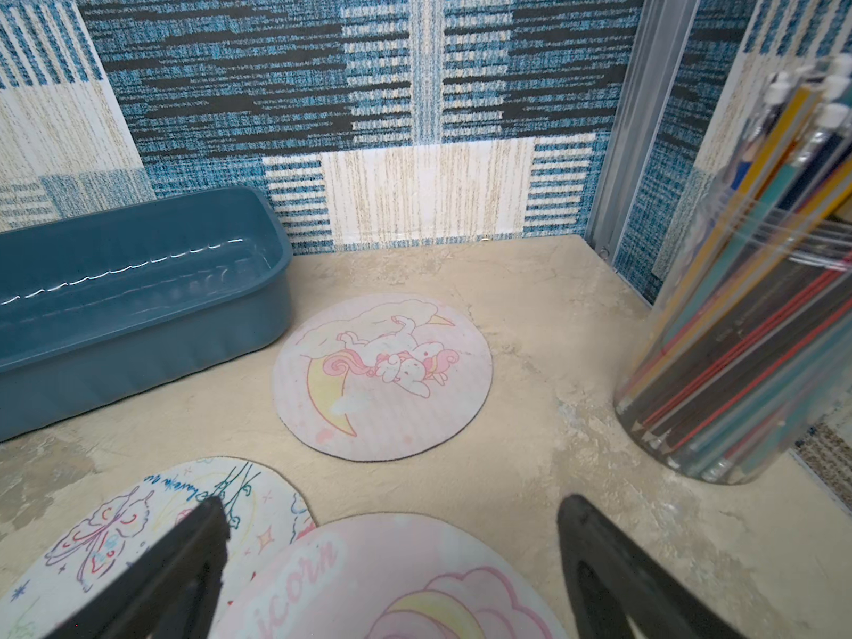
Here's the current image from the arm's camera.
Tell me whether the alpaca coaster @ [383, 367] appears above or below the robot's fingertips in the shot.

Above

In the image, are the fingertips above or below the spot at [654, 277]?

Below

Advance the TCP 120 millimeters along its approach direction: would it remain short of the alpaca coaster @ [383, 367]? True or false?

True

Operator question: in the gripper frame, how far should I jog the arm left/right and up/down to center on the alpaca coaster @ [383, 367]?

Left 10 millimeters, down 81 millimeters

